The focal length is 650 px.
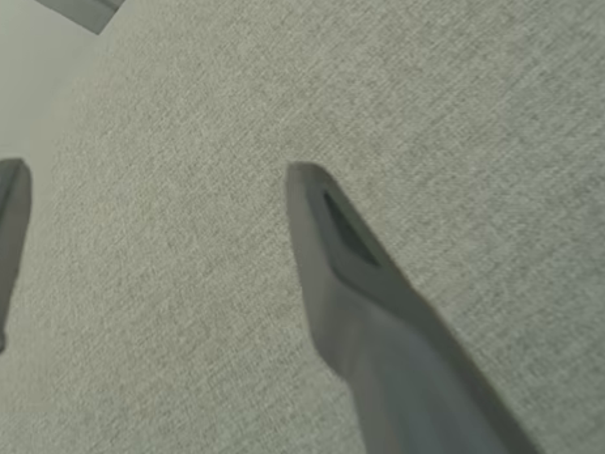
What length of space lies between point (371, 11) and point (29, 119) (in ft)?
2.090

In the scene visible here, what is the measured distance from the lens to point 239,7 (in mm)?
278

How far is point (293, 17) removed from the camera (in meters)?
0.248

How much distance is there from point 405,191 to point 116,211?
145mm

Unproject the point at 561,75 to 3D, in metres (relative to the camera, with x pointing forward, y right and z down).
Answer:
(0.175, 0.062, -0.038)

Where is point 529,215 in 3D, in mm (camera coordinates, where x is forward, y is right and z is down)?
(170, 51, -4)

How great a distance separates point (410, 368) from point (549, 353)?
0.089 meters

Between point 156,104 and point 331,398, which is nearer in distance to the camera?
point 331,398

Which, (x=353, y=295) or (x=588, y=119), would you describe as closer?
(x=353, y=295)

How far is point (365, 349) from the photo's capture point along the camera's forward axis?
0.085 metres

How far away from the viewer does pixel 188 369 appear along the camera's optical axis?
0.226m

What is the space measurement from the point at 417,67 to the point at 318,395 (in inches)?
3.89

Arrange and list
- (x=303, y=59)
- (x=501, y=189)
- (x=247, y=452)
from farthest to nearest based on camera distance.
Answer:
(x=303, y=59)
(x=247, y=452)
(x=501, y=189)

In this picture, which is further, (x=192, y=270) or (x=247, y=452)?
(x=192, y=270)

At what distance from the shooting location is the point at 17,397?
11.47 inches

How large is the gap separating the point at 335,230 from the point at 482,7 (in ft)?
0.414

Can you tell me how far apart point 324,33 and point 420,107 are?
0.056 m

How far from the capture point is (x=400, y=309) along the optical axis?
0.085m

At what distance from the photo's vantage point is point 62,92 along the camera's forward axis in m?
0.413

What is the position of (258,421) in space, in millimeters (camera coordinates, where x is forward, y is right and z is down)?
(202, -14, 56)

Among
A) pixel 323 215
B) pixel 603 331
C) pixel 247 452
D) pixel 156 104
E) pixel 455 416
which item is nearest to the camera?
pixel 455 416

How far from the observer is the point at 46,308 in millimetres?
303

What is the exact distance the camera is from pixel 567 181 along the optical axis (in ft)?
0.547
